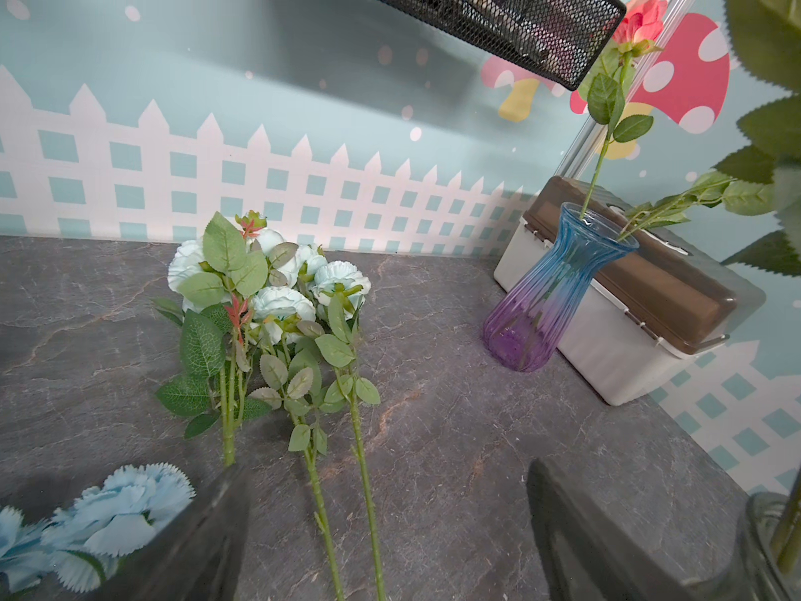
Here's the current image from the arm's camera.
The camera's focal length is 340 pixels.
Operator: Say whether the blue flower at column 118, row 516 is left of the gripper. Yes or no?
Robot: Yes.
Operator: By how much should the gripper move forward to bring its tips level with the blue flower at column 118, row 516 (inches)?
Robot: 2.3 in.
